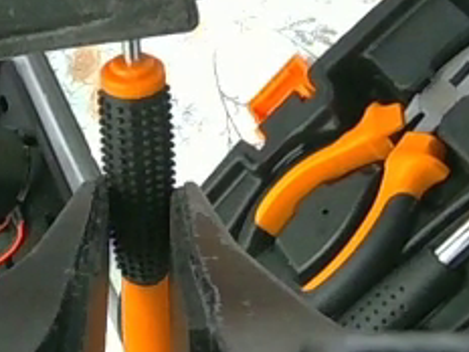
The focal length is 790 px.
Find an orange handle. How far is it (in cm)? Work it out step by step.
Pixel: (368, 140)
Endpoints: (259, 225), (403, 110)
Span in pixels = sqrt((403 - 259)^2 + (225 - 110)^2) = 184 px
Real span ≈ 7.7 cm
Depth = focal length * real span / span in pixels = 790 * 7.7 / 184 = 33.1 cm
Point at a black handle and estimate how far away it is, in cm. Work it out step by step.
Pixel: (417, 288)
Endpoints: (387, 280), (421, 320)
Span in pixels = sqrt((421 - 387)^2 + (320 - 280)^2) = 52 px
Real span ≈ 1.9 cm
Depth = focal length * real span / span in pixels = 790 * 1.9 / 52 = 28.9 cm
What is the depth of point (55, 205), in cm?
46.8
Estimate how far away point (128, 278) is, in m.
0.150
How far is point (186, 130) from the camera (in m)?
0.428
